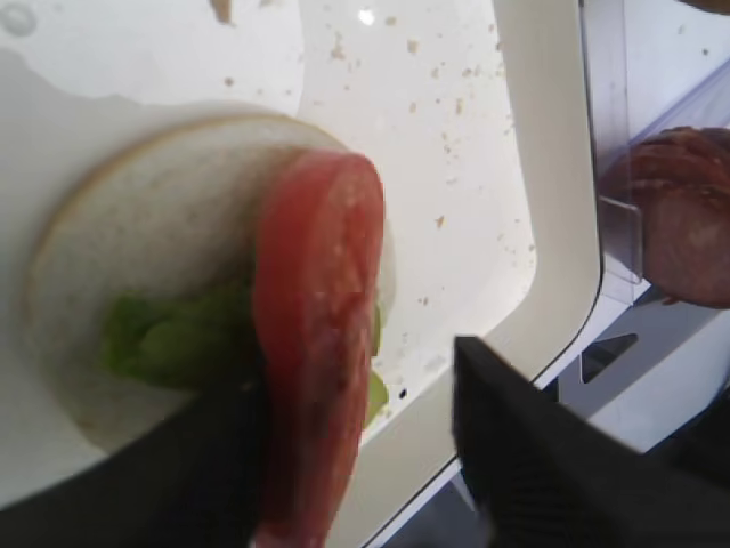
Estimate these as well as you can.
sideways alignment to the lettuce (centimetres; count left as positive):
4.2
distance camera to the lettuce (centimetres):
11.8
